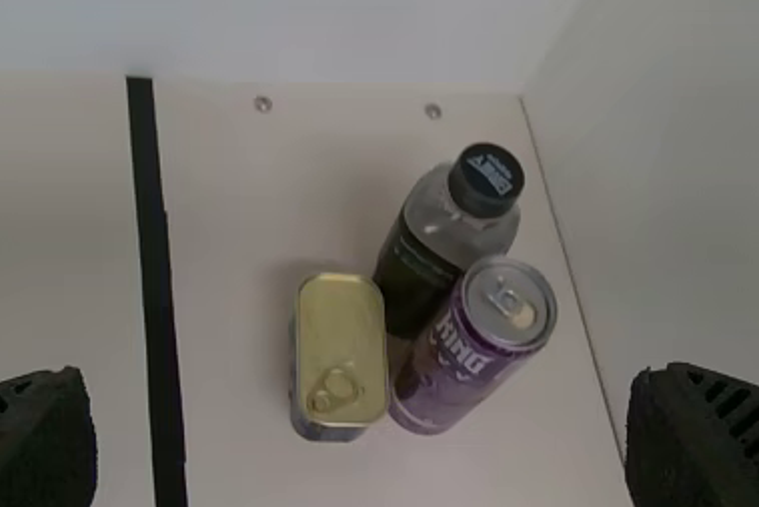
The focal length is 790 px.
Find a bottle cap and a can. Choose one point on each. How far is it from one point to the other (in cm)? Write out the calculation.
Bottle cap: at (485, 179), depth ≈ 42.4 cm
Can: at (493, 323), depth ≈ 40.7 cm
Offset in the image plane ≈ 7.8 cm
Depth offset = 42.4 − 40.7 = 1.7 cm
Straight-line distance = √(offset in the image plane² + depth offset²) = √(7.8² + 1.7²) = 8.0 cm
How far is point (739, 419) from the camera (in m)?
0.096
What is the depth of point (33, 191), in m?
0.519
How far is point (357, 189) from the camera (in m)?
0.597
